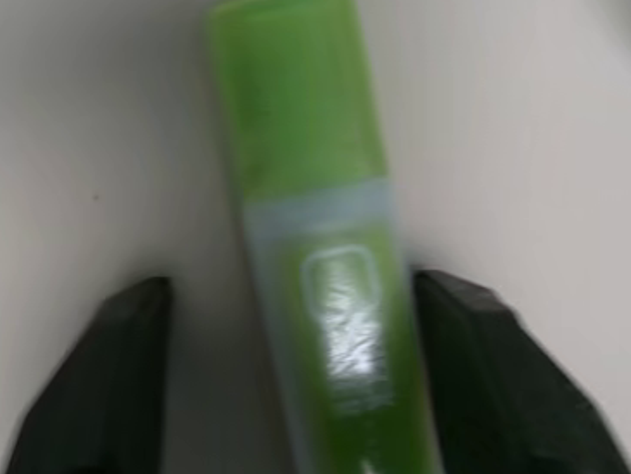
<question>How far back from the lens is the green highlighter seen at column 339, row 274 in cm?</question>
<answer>around 10.2 centimetres</answer>
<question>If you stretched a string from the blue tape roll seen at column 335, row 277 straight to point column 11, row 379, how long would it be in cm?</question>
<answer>no blue tape roll visible</answer>
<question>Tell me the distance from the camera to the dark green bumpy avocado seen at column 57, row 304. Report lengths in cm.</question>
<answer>not found</answer>
